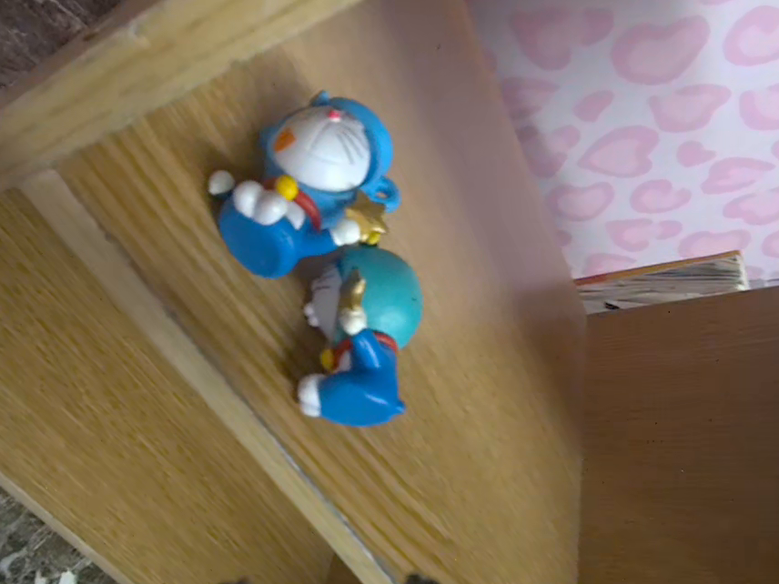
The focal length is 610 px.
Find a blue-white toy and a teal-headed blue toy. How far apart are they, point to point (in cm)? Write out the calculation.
Blue-white toy: pixel (288, 217), depth ≈ 13.2 cm
Teal-headed blue toy: pixel (366, 297), depth ≈ 14.2 cm
Gap across the image ≈ 2.4 cm
Depth gap = 14.2 - 13.2 = 1.0 cm
Straight-line distance = sqrt(gap across the image^2 + depth gap^2) = sqrt(2.4^2 + 1.0^2) = 2.6 cm
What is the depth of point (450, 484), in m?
0.21
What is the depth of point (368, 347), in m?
0.14
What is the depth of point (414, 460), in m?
0.19
